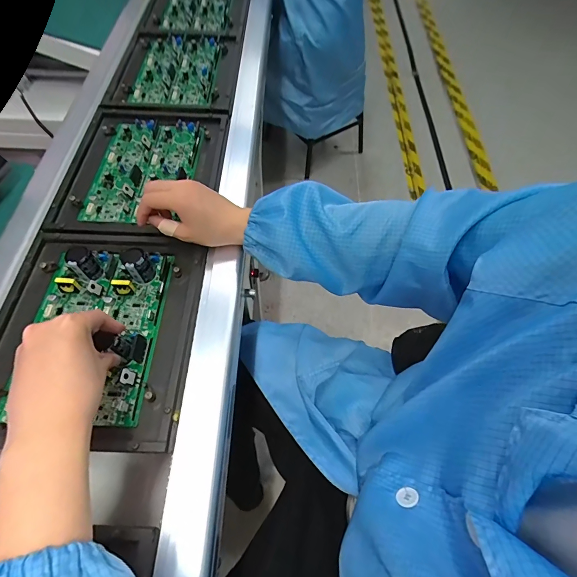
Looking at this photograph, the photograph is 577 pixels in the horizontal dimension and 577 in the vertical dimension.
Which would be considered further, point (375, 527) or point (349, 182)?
point (349, 182)

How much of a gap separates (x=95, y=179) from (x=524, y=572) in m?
0.638

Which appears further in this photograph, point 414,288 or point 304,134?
point 304,134

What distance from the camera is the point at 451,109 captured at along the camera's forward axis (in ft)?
6.481

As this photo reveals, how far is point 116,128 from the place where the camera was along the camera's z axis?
1.961 feet

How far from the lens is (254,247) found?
0.450 m

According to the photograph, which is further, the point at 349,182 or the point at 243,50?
the point at 349,182

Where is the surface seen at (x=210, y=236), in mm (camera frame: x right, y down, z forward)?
(-100, -67, 448)

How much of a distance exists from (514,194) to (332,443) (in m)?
0.367

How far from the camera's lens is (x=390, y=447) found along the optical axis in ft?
1.260

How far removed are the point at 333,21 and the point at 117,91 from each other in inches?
32.81

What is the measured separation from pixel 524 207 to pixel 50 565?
433 millimetres

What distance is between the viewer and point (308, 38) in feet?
3.651

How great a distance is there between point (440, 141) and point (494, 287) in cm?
179.6

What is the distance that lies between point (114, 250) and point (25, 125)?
0.550m

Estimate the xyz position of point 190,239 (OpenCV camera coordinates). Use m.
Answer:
(-0.126, -0.063, 0.449)

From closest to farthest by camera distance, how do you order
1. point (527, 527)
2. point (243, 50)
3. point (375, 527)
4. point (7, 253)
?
point (527, 527) → point (375, 527) → point (7, 253) → point (243, 50)

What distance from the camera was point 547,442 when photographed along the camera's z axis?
0.180 metres

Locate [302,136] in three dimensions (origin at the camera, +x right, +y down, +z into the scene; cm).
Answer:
(5.8, -63.7, 147.2)

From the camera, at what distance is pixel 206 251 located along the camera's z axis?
472mm

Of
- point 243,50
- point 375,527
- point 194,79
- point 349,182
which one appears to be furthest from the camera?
point 349,182

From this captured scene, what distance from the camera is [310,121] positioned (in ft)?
4.526

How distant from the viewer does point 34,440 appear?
24.3 cm
